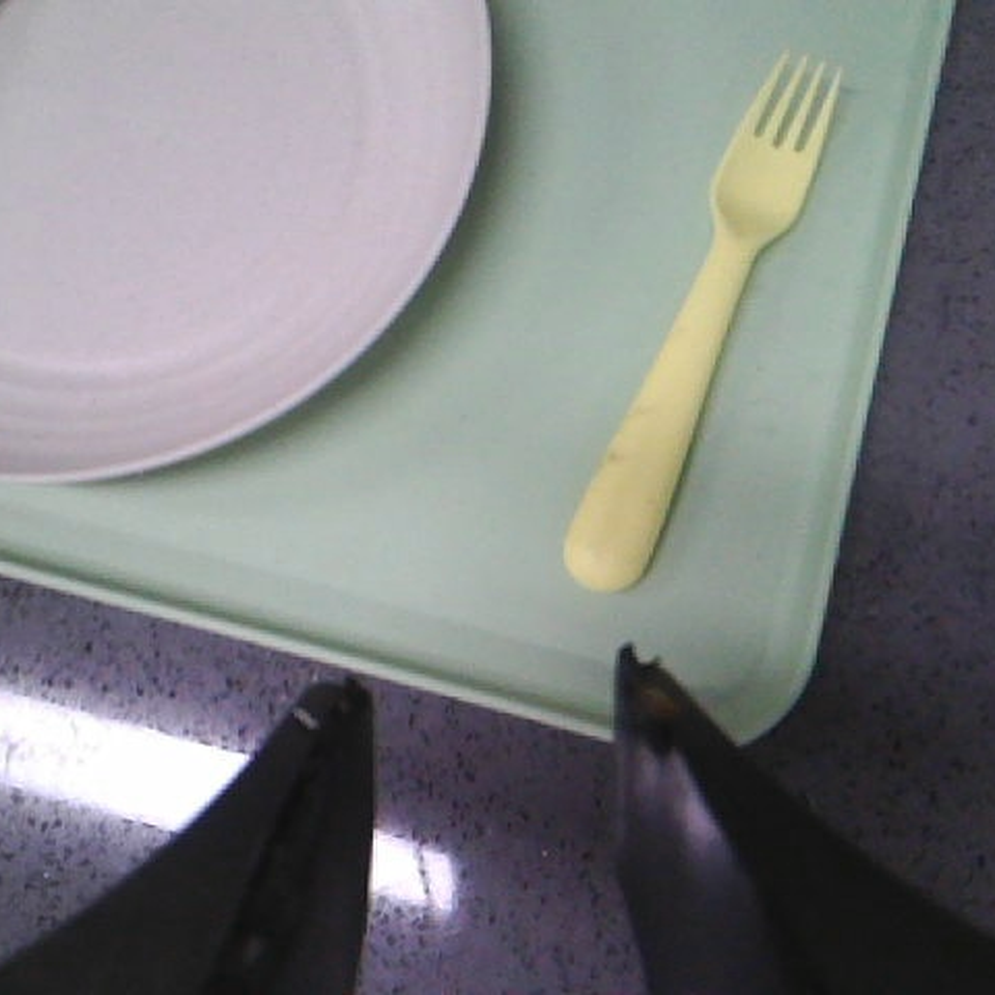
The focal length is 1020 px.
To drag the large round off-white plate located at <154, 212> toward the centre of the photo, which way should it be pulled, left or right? Right.
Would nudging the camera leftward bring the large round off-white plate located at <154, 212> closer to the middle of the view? Yes.
